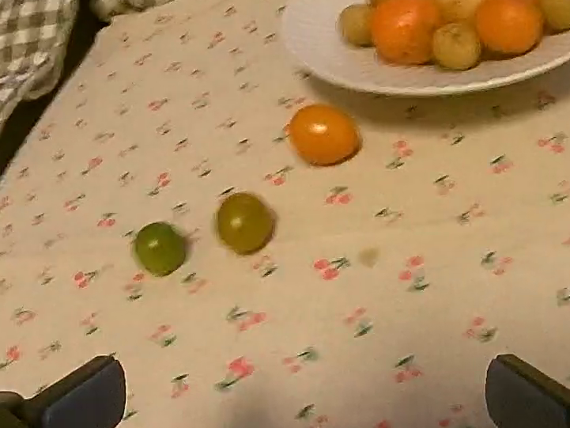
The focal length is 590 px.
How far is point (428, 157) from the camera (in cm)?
29.9
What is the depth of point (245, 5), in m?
0.461
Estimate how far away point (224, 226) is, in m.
0.289
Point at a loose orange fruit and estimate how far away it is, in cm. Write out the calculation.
Pixel: (322, 134)
Edges: (308, 104), (338, 164)
Size in the image = sqrt((338 - 308)**2 + (164 - 104)**2) = 67 px
Actual size ~ 3.5 cm
Distance from the camera = focal length * actual size / size in the image = 590 * 3.5 / 67 = 30.8 cm
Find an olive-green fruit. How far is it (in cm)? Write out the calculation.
Pixel: (243, 221)
Edges: (220, 203), (267, 242)
Size in the image = sqrt((267 - 220)**2 + (242 - 203)**2) = 61 px
Actual size ~ 3.0 cm
Distance from the camera = focal length * actual size / size in the image = 590 * 3.0 / 61 = 29.0 cm
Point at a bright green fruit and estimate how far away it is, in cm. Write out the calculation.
Pixel: (160, 248)
Edges: (139, 230), (179, 266)
Size in the image = sqrt((179 - 139)**2 + (266 - 230)**2) = 54 px
Actual size ~ 2.8 cm
Distance from the camera = focal length * actual size / size in the image = 590 * 2.8 / 54 = 30.6 cm
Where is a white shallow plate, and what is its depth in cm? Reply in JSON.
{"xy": [310, 35], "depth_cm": 34.3}
